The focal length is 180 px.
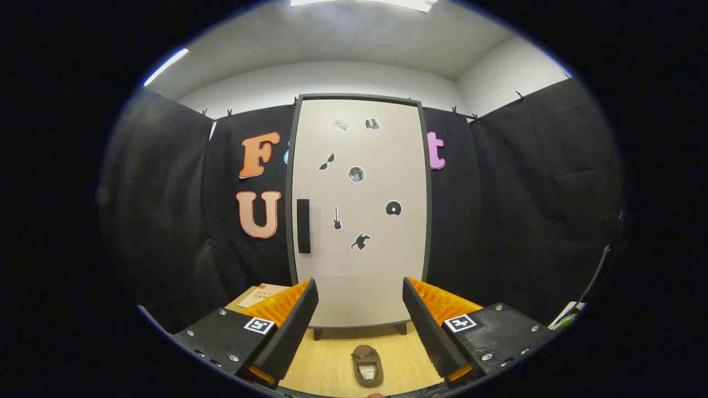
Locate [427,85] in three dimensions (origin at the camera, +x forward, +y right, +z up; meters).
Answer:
(1.047, 0.541, 1.091)

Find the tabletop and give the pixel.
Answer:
[332,365]

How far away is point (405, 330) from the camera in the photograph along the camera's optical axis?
1.638 ft

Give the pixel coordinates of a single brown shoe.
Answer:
(367, 365)

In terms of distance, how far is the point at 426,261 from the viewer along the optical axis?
0.443 metres

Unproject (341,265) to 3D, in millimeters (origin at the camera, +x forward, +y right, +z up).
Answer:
(416, -43, -163)

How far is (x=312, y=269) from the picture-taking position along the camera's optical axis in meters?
0.406

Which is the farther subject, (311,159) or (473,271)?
(473,271)

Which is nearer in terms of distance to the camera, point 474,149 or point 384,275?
point 384,275

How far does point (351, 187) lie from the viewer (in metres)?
0.413

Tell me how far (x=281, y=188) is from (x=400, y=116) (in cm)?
73.1

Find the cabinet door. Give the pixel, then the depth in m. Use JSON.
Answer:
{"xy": [382, 265], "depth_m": 0.429}

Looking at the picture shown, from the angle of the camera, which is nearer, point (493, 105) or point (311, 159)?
point (311, 159)

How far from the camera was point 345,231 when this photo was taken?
41.5cm

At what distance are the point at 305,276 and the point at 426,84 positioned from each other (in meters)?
1.609

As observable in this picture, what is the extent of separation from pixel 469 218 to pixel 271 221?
114.0cm

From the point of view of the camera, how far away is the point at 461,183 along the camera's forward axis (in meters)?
0.948

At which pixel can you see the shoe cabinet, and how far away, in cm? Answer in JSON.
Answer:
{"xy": [359, 221], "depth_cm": 41.9}

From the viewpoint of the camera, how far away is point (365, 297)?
16.82 inches

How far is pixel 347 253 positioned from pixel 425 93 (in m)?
1.377

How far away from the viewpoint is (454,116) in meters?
0.955
